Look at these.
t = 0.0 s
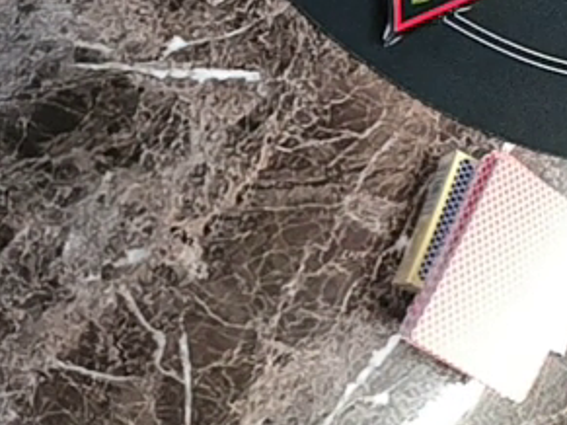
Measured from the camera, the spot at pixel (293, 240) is 300 mm away.
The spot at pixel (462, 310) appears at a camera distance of 273 mm.
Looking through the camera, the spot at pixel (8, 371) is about 272 mm away.
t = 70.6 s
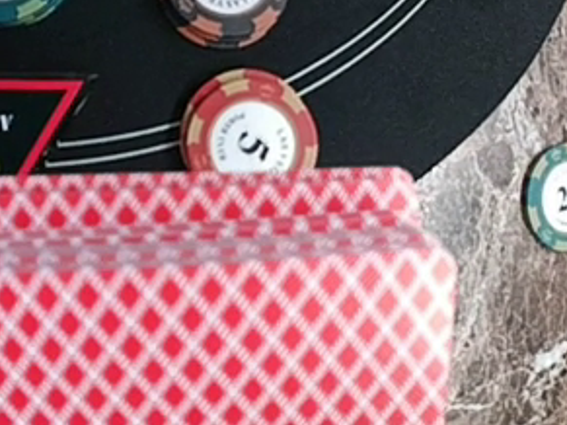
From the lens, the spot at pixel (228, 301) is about 63 mm away.
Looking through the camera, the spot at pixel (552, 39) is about 236 mm away.
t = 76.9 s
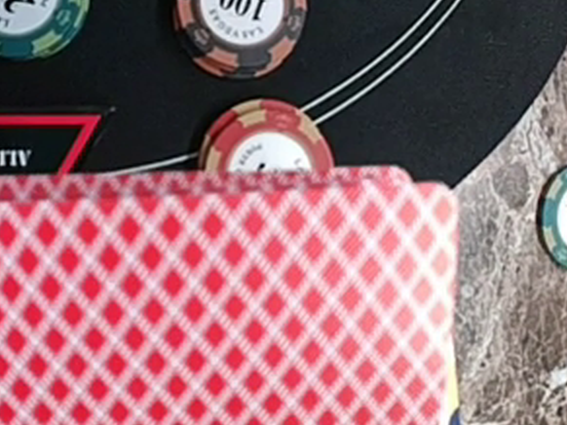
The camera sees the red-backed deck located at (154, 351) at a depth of 64 mm.
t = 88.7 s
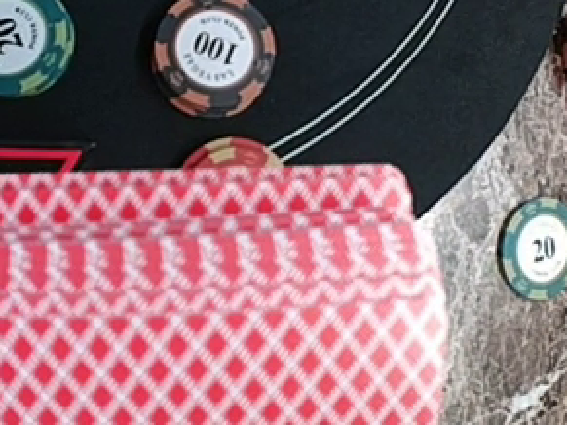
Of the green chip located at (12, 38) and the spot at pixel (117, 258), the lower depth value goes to the spot at pixel (117, 258).
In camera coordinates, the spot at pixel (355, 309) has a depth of 69 mm.
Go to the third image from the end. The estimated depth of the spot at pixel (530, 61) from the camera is 232 mm.
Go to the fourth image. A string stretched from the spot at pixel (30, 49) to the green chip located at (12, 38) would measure 7 mm.
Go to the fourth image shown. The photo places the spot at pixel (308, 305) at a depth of 68 mm.
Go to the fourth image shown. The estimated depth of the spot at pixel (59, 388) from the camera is 64 mm.
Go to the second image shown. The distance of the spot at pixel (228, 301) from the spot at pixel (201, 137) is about 136 mm.
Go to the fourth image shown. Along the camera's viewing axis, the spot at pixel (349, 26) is 234 mm out.
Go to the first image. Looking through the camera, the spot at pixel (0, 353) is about 272 mm away.
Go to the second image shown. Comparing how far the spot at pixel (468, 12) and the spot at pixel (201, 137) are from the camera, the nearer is the spot at pixel (201, 137).
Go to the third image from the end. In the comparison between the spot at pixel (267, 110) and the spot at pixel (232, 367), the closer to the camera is the spot at pixel (232, 367).
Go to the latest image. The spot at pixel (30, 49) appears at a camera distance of 199 mm.
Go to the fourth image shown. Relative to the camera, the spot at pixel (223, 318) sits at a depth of 66 mm.
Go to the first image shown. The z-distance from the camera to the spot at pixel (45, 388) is 274 mm.
